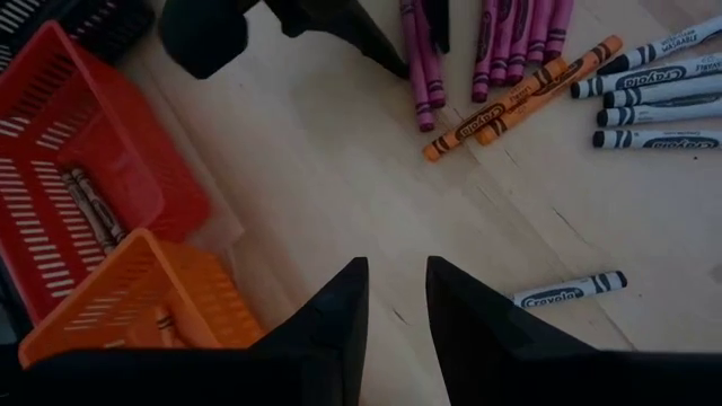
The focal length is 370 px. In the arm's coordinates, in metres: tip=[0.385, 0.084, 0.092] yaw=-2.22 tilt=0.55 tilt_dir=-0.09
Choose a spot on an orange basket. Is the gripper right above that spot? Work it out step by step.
Orange basket: pixel (192, 293)
Spot straight below the gripper: (438, 255)
Gap right in the picture ≈ -0.115 m
Gap up in the picture ≈ -0.019 m
Picture right, in the arm's axes = (cos(yaw), sin(yaw)) = (cos(-2.22), sin(-2.22)) = (-0.605, -0.797)
Picture up, in the arm's axes = (-sin(yaw), cos(yaw)) = (0.797, -0.605)
Move = gap right * picture right + gap up * picture up = -0.115 * (-0.605, -0.797) + (-0.019) * (0.797, -0.605) = (0.054, 0.103) m
Target = tip + move = (0.385, 0.084) + (0.054, 0.103) = (0.439, 0.187) m
Distance to move = sqrt(0.054^2 + 0.103^2) = 0.116 m
Lined up (within 0.02 m)? 0.116 >= 0.02, so no
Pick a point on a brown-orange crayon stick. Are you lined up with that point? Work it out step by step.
Brown-orange crayon stick: pixel (547, 73)
Spot straight below the gripper: (438, 255)
Gap right in the picture ≈ 0.058 m
Gap up in the picture ≈ 0.093 m
Picture right, in the arm's axes = (cos(yaw), sin(yaw)) = (cos(-2.22), sin(-2.22)) = (-0.605, -0.797)
Picture up, in the arm's axes = (-sin(yaw), cos(yaw)) = (0.797, -0.605)
Move = gap right * picture right + gap up * picture up = 0.058 * (-0.605, -0.797) + 0.093 * (0.797, -0.605) = (0.039, -0.102) m
Target = tip + move = (0.385, 0.084) + (0.039, -0.102) = (0.424, -0.018) m
Distance to move = sqrt(0.039^2 + (-0.102)^2) = 0.109 m
Lined up (within 0.02 m)? 0.109 >= 0.02, so no
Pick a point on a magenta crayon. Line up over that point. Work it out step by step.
Magenta crayon: pixel (487, 24)
Spot straight below the gripper: (438, 255)
Gap right in the picture ≈ 0.030 m
Gap up in the picture ≈ 0.127 m
Picture right, in the arm's axes = (cos(yaw), sin(yaw)) = (cos(-2.22), sin(-2.22)) = (-0.605, -0.797)
Picture up, in the arm's axes = (-sin(yaw), cos(yaw)) = (0.797, -0.605)
Move = gap right * picture right + gap up * picture up = 0.030 * (-0.605, -0.797) + 0.127 * (0.797, -0.605) = (0.083, -0.101) m
Target = tip + move = (0.385, 0.084) + (0.083, -0.101) = (0.468, -0.017) m
Distance to move = sqrt(0.083^2 + (-0.101)^2) = 0.131 m
Lined up already (within 0.02 m)? 0.131 >= 0.02, so no
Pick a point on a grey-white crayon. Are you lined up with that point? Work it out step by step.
Grey-white crayon: pixel (605, 282)
Spot straight below the gripper: (438, 255)
Gap right in the picture ≈ 0.080 m
Gap up in the picture ≈ -0.012 m
Picture right, in the arm's axes = (cos(yaw), sin(yaw)) = (cos(-2.22), sin(-2.22)) = (-0.605, -0.797)
Picture up, in the arm's axes = (-sin(yaw), cos(yaw)) = (0.797, -0.605)
Move = gap right * picture right + gap up * picture up = 0.080 * (-0.605, -0.797) + (-0.012) * (0.797, -0.605) = (-0.058, -0.057) m
Target = tip + move = (0.385, 0.084) + (-0.058, -0.057) = (0.327, 0.027) m
Distance to move = sqrt((-0.058)^2 + (-0.057)^2) = 0.081 m
Lined up (within 0.02 m)? 0.081 >= 0.02, so no
